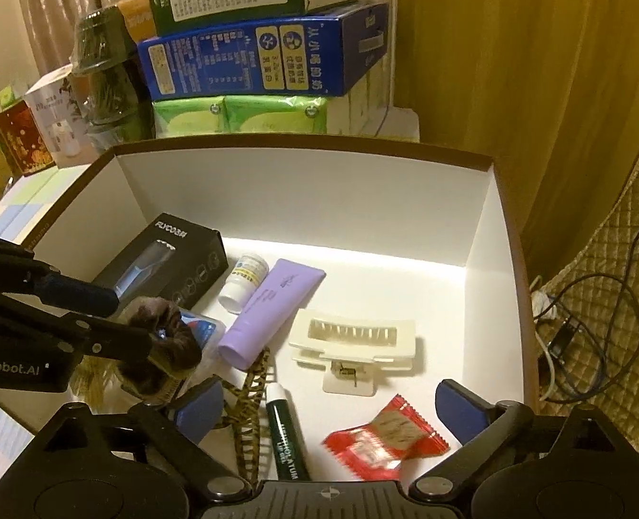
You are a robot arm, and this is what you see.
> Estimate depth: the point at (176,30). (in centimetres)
34.6 centimetres.
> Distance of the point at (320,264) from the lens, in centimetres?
32.2 centimetres.
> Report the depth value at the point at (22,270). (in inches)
5.6 inches.
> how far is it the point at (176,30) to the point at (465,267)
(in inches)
16.7 inches.
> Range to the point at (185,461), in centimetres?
6.1 centimetres.
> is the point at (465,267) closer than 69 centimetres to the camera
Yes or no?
Yes.
